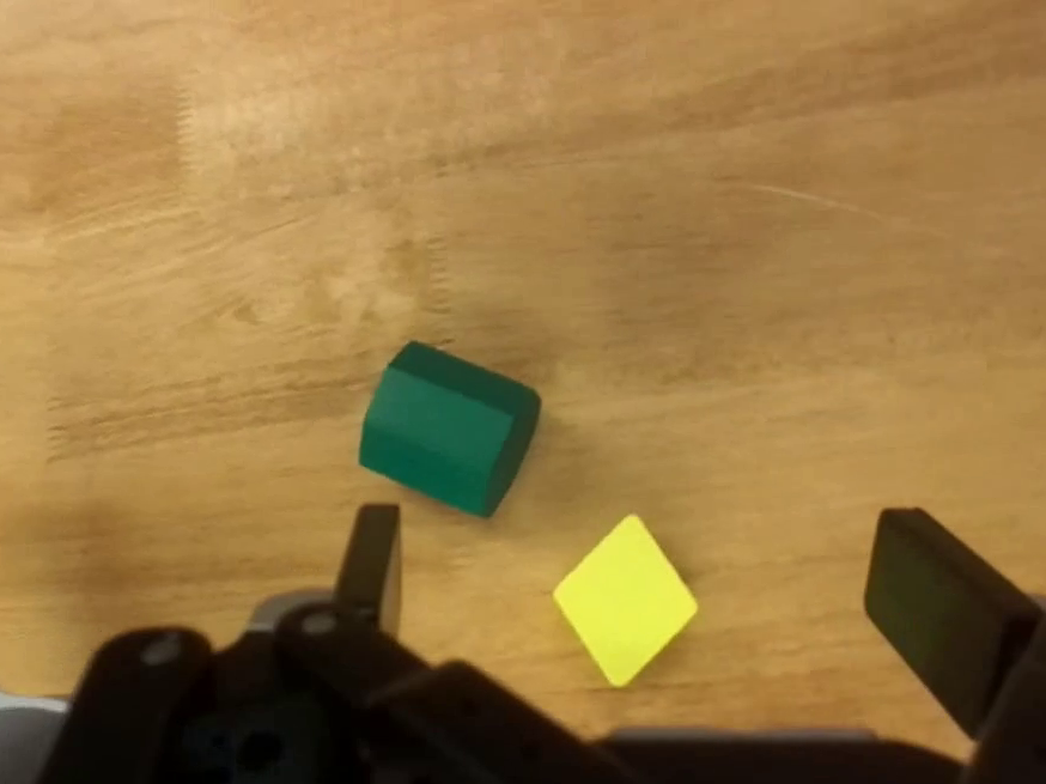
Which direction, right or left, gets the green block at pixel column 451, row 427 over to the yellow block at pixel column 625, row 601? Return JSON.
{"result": "right"}
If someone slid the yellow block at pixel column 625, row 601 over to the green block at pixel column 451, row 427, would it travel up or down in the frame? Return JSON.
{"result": "up"}
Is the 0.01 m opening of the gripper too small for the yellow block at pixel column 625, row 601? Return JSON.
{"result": true}
